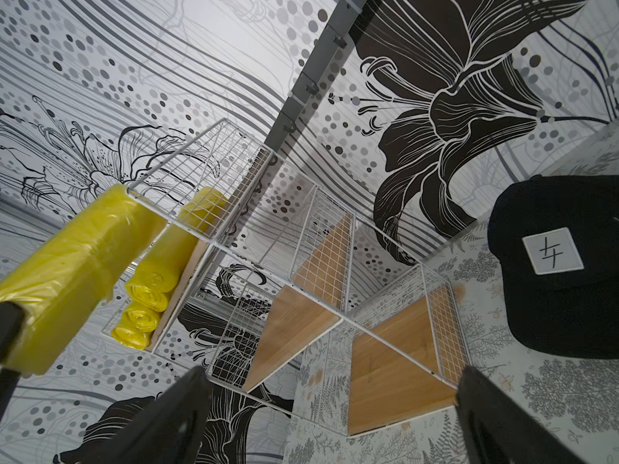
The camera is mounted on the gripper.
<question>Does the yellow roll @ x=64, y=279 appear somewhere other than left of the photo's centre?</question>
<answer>no</answer>
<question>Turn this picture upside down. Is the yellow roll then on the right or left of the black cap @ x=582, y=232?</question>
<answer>right</answer>
